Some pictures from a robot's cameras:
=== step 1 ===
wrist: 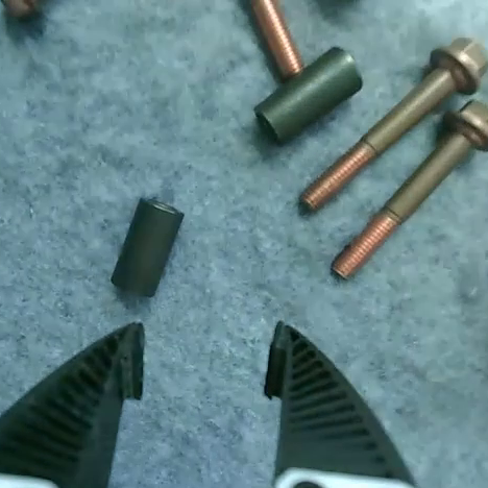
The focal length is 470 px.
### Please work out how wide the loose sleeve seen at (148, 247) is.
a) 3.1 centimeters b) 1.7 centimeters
b

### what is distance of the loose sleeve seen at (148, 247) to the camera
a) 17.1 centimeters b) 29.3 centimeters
a

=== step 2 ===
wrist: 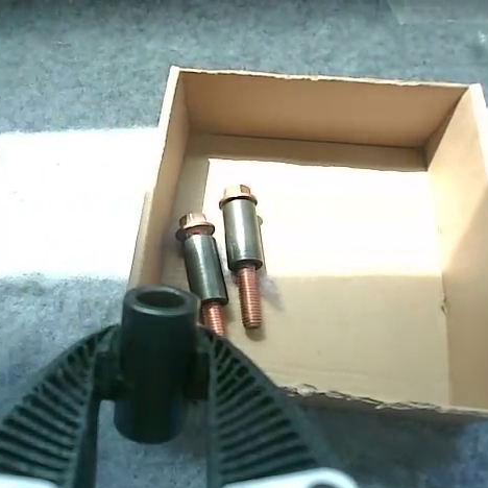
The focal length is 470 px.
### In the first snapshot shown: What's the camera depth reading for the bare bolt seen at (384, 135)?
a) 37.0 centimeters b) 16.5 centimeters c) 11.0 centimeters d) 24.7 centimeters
b

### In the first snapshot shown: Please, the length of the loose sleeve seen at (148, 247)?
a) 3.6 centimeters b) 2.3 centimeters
a

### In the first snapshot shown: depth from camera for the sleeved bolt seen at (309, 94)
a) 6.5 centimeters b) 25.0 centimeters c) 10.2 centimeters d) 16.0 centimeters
d

